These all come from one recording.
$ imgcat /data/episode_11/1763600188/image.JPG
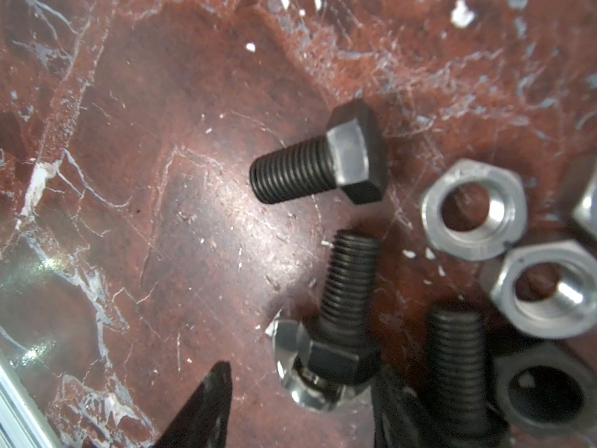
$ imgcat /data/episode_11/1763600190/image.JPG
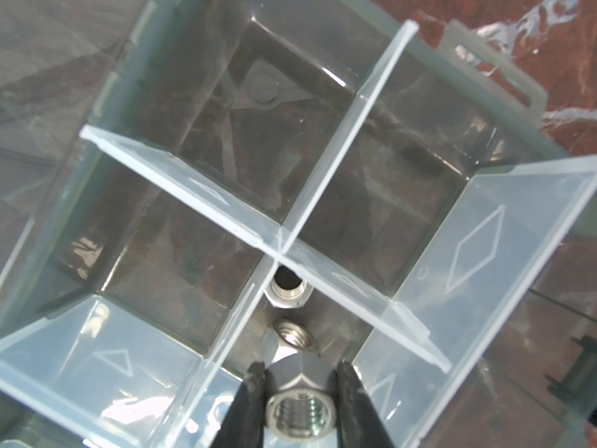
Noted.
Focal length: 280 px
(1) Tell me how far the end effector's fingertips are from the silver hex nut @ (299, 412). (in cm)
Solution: 1.0 centimeters
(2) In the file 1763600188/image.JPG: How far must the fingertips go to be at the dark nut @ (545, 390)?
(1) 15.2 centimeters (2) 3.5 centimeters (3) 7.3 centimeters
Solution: (3)
